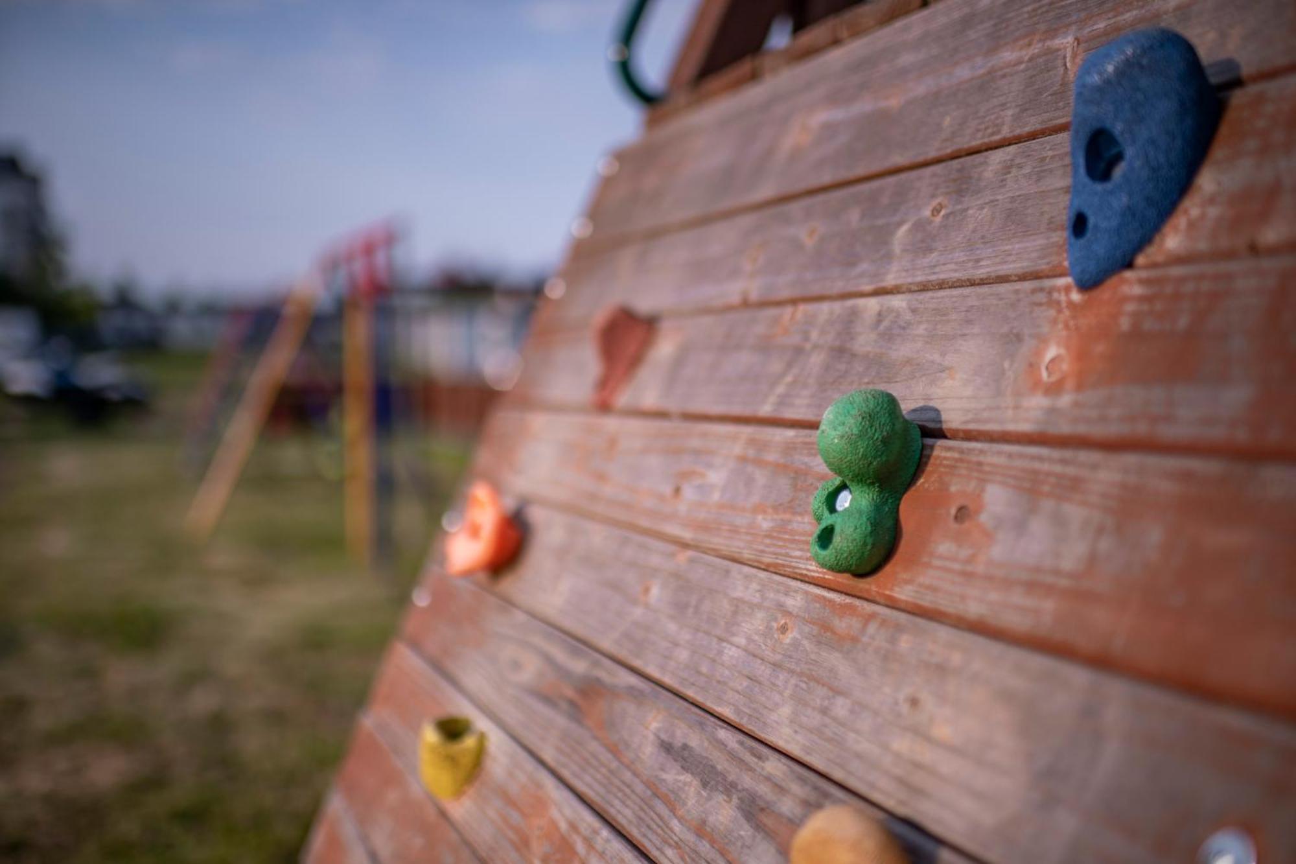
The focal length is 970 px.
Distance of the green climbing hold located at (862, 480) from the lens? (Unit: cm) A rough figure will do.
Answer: 64 cm
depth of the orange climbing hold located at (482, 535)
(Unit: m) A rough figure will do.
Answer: 0.99 m
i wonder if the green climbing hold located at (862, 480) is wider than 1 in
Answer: yes
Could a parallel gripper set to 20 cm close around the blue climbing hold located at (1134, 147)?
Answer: yes
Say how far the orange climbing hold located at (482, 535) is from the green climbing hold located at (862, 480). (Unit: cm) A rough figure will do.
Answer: 47 cm
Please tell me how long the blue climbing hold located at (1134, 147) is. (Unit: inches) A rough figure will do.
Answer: 6 in
